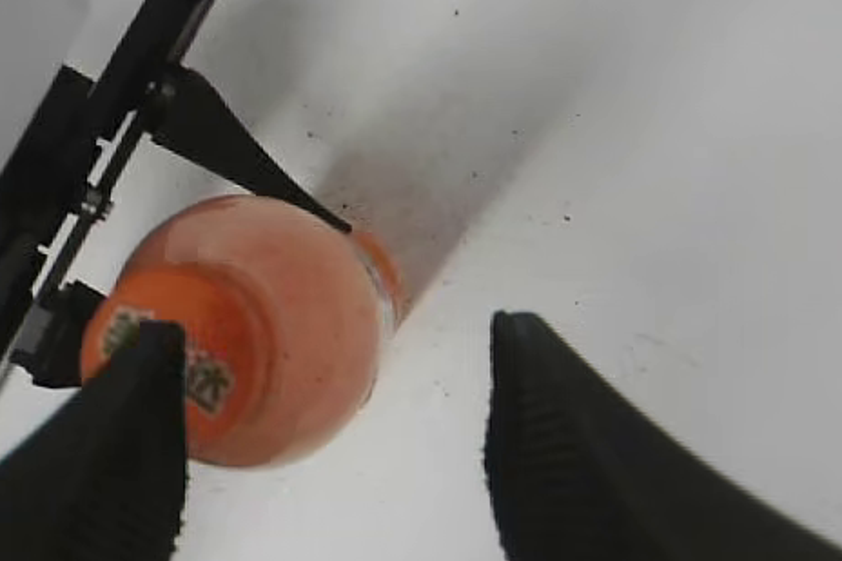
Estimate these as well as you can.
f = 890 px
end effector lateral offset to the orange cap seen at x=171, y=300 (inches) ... 1.0 to the left
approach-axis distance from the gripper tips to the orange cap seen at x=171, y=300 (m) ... 0.023
